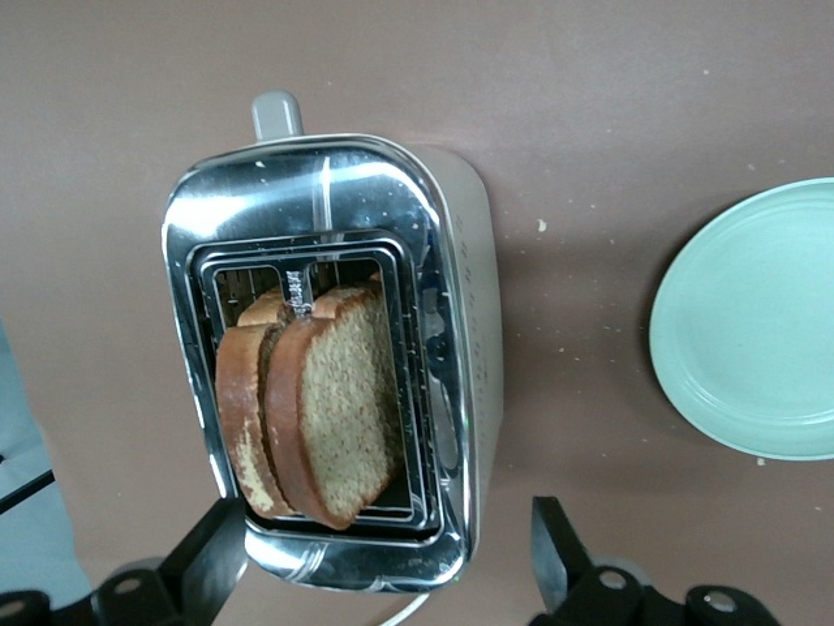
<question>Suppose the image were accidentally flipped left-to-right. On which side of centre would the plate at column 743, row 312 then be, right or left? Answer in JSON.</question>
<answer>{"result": "left"}</answer>
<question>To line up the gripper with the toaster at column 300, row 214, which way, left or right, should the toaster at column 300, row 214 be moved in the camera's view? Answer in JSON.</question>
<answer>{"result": "right"}</answer>
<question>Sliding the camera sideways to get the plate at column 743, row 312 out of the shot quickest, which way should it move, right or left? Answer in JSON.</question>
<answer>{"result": "left"}</answer>
